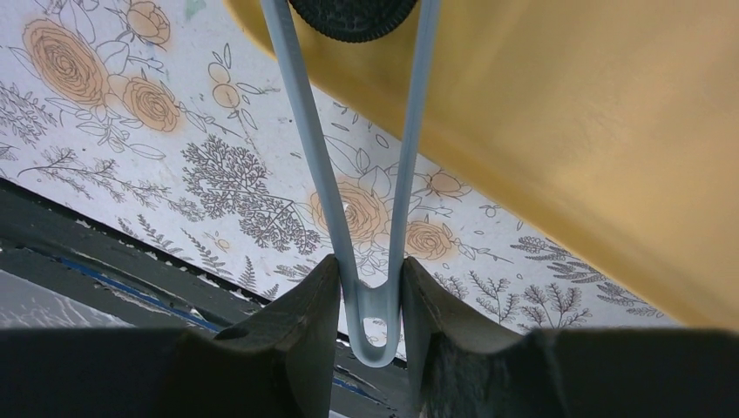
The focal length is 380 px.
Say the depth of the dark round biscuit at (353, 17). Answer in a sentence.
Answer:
The dark round biscuit at (353, 17) is at a depth of 11 centimeters.
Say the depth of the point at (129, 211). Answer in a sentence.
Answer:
The point at (129, 211) is at a depth of 23 centimeters.
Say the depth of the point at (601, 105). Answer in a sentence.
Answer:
The point at (601, 105) is at a depth of 13 centimeters.
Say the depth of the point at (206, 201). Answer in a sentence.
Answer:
The point at (206, 201) is at a depth of 21 centimeters.
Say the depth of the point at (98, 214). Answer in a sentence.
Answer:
The point at (98, 214) is at a depth of 24 centimeters.
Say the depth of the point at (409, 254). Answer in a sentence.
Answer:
The point at (409, 254) is at a depth of 20 centimeters.
